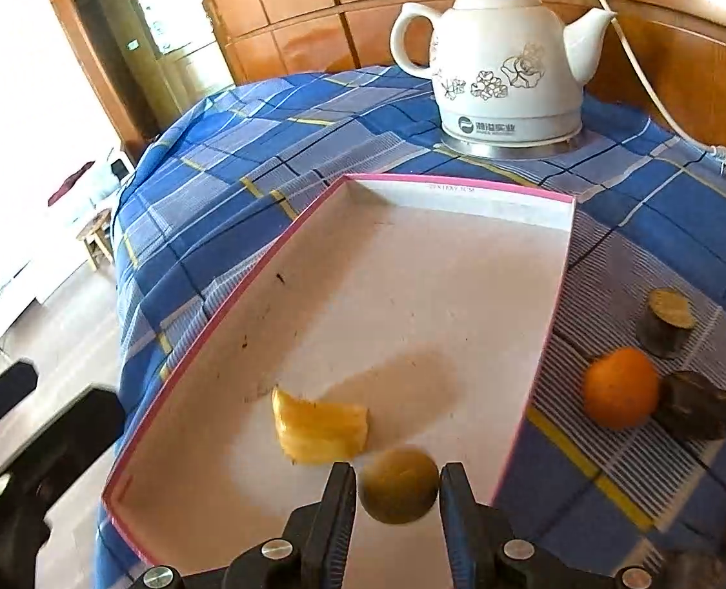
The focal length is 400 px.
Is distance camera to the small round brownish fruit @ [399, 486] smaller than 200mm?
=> Yes.
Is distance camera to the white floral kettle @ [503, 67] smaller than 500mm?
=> Yes.
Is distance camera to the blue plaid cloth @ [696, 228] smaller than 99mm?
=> No.
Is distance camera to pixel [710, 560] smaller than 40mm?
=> No.
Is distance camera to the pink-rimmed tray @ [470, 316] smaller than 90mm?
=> No.
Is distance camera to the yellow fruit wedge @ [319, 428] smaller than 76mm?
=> No.
